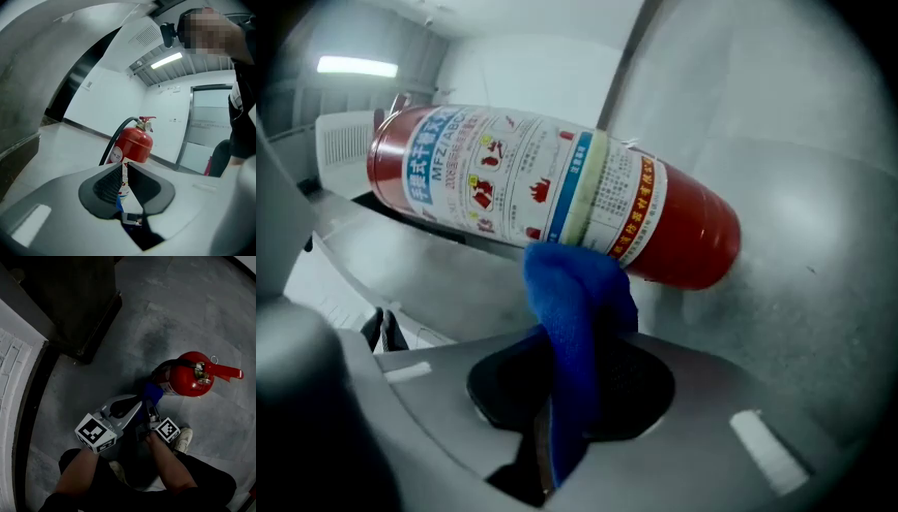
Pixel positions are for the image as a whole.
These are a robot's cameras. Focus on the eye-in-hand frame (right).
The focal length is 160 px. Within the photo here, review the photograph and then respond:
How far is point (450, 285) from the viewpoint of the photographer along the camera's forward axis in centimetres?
45.1

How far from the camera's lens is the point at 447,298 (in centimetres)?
41.3

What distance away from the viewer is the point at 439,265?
492mm

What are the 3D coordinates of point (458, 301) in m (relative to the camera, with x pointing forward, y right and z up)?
(0.424, -0.377, -0.147)

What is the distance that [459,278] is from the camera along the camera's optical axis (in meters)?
0.486

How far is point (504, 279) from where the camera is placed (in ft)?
1.831

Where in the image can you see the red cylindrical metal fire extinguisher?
[557,188]

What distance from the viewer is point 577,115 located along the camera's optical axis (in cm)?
172.8

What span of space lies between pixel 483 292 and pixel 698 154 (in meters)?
0.664

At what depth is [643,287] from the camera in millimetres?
298

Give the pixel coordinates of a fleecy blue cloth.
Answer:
[578,303]

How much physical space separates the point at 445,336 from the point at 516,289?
272 mm

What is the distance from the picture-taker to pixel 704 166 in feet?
0.584

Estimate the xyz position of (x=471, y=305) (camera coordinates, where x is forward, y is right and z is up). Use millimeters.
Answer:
(431, -330, -160)
